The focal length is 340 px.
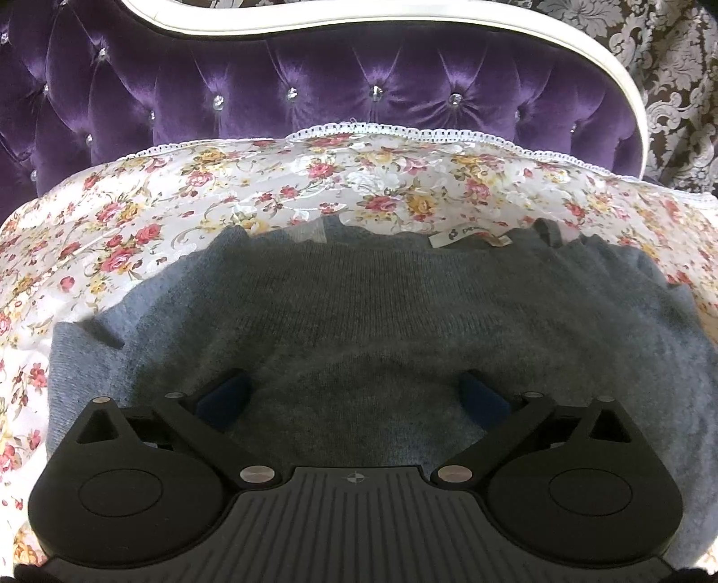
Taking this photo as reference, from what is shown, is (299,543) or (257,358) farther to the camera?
(257,358)

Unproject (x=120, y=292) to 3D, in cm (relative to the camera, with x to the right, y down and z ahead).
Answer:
(-14.7, -0.5, 17.4)

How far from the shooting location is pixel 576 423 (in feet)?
0.241

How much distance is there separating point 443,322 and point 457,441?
6.3 cm

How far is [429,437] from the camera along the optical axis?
11.9 centimetres

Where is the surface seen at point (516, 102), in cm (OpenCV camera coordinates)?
(19.7, -24.1, 32.2)

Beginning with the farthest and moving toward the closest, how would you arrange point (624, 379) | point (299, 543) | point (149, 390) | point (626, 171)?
1. point (626, 171)
2. point (624, 379)
3. point (149, 390)
4. point (299, 543)

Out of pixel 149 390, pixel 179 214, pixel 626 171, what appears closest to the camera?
pixel 149 390

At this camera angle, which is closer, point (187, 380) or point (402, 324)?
point (187, 380)

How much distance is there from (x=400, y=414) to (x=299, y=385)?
0.140 ft

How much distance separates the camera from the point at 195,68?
29.1cm

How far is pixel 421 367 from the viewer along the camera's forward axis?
142 mm

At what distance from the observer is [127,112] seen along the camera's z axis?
29.2 centimetres

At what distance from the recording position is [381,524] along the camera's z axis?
0.158 feet

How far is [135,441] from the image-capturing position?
63 millimetres

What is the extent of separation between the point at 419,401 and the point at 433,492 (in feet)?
0.252

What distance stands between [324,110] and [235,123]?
0.106 metres

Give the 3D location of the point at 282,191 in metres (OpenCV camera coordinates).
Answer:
(-0.055, -0.083, 0.244)

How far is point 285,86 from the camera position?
321 mm

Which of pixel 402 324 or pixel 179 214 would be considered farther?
pixel 179 214

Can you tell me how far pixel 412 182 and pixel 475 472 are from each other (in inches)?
9.58

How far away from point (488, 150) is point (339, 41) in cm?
20.8

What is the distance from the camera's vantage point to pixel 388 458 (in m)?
0.112
